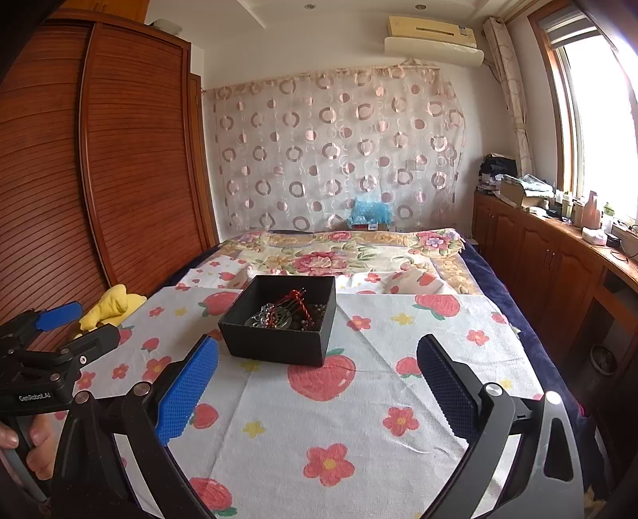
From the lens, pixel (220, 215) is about 91 inches away.
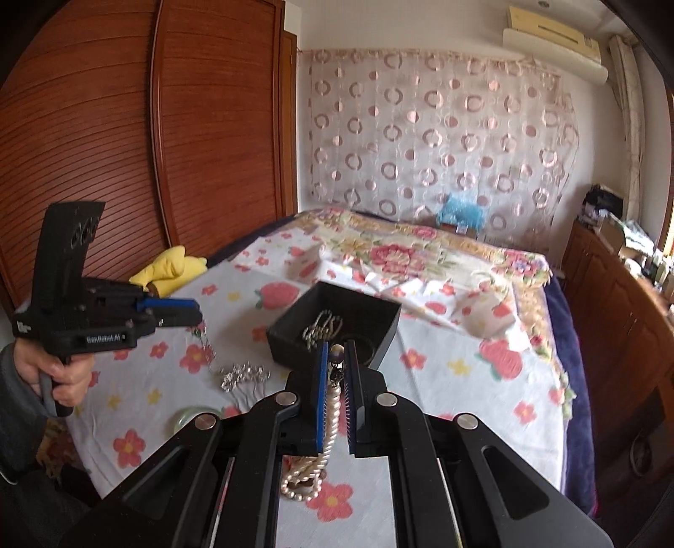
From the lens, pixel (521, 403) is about 10 inches away.
